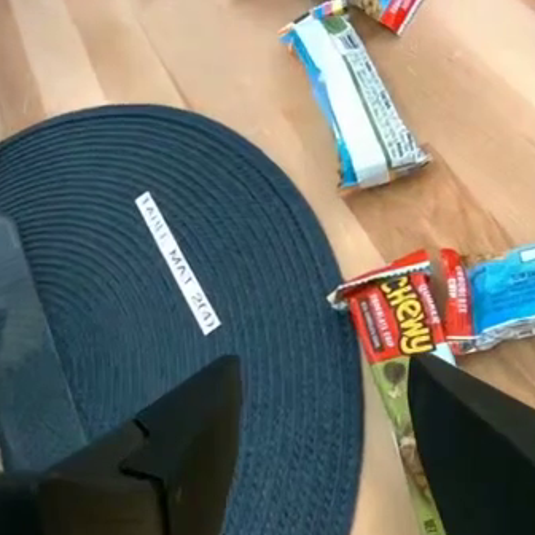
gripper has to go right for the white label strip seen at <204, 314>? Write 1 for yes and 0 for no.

0

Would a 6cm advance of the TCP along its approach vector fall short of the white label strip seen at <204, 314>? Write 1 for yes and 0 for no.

1

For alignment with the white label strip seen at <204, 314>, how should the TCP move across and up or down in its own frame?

left: 4.7cm and down: 3.9cm

